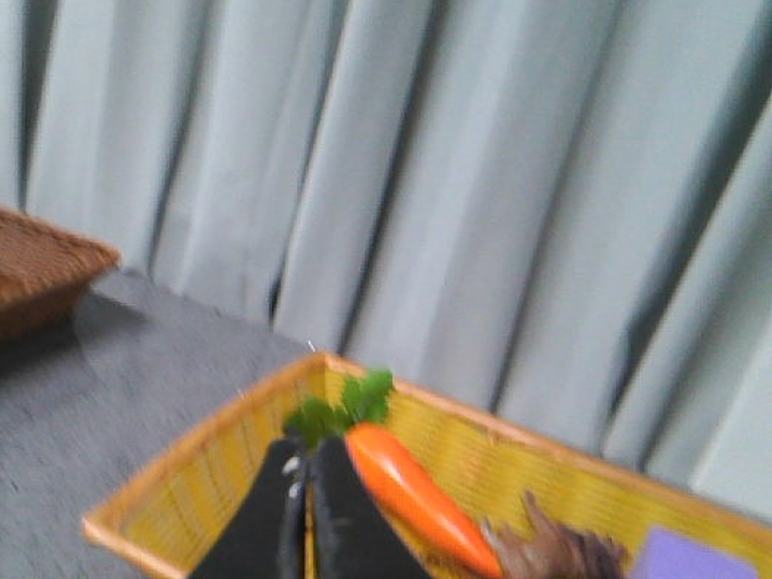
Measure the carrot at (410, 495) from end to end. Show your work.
Physical size ≈ 13.6 cm
Opposite edges: (350, 430), (487, 578)
Size in pixels = √((487 - 350)² + (578 - 430)²) = 202 px
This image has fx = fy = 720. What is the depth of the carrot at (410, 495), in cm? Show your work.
Depth = focal length · physical size / size in pixels = 720 · 13.6 / 202 = 48.5 cm
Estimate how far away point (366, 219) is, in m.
0.709
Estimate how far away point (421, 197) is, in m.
0.688
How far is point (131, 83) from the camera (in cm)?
76.9
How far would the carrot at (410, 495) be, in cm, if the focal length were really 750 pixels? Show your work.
Depth = focal length · physical size / size in pixels = 750 · 13.6 / 202 = 50.5 cm
